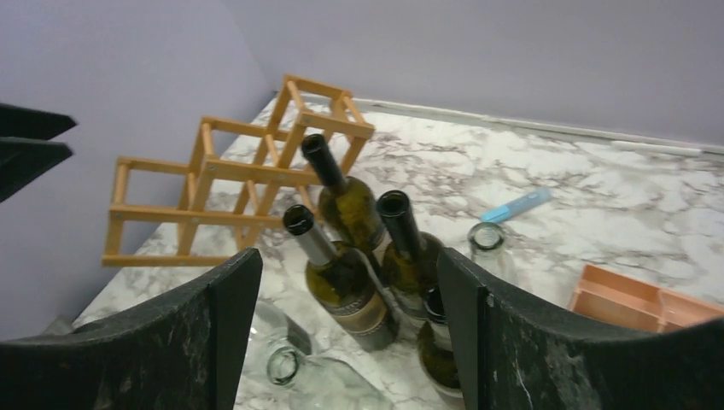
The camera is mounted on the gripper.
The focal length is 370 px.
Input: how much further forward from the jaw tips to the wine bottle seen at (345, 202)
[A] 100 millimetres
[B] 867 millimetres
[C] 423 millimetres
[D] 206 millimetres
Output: D
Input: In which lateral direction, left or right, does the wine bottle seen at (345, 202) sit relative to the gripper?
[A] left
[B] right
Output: A
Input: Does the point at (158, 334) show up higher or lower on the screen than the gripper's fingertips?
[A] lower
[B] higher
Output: A
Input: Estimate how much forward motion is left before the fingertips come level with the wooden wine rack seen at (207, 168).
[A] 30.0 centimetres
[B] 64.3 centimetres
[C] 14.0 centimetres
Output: A
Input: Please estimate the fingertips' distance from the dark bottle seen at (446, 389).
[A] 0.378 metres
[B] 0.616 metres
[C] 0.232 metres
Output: C
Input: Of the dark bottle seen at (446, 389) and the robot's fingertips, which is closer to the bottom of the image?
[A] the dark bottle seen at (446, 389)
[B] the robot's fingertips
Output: A
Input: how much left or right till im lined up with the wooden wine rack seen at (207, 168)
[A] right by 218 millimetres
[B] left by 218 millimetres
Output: B
